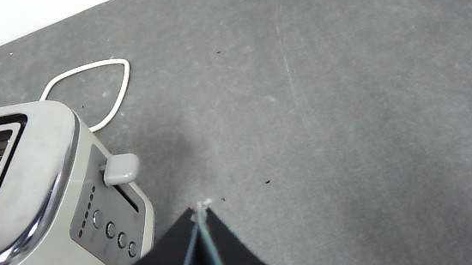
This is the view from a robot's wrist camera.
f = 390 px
Query: Should an alarm that triggers when the toaster at column 31, row 205 is right of the gripper in the camera view stay silent?
Result: yes
Query: To make the grey button at column 132, row 249's bounding box enclose the toaster at column 31, row 205 as well, do you extend it on the left or right side?
Result: left
